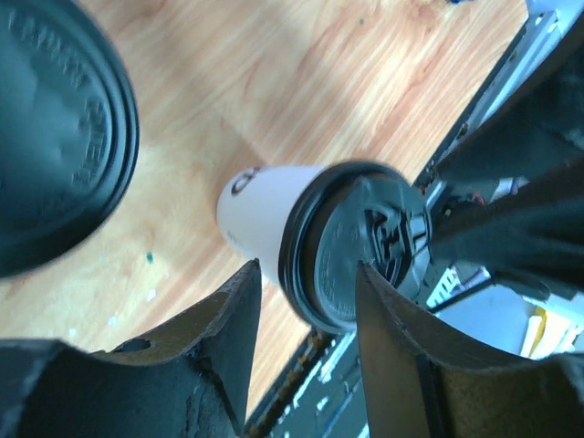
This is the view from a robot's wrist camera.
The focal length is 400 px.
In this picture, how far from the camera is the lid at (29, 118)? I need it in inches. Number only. 3.9
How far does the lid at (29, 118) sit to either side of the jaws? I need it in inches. left by 2.8
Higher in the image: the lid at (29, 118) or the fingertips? the lid at (29, 118)
